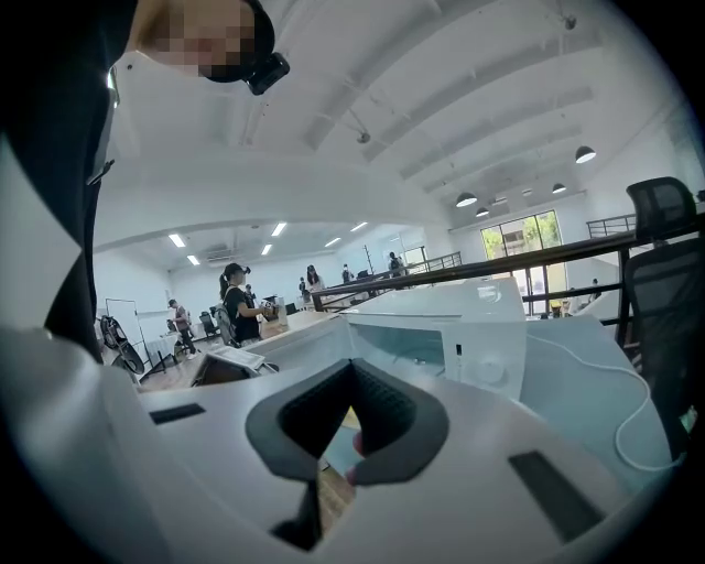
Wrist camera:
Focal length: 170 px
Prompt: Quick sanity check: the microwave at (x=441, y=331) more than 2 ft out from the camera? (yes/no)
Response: no

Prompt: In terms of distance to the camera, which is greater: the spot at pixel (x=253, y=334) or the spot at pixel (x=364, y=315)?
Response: the spot at pixel (x=253, y=334)

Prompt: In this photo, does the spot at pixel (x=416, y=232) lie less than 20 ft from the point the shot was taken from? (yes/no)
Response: yes

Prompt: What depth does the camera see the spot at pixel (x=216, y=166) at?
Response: roughly 5.6 ft

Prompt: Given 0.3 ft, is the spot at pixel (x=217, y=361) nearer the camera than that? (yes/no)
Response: no

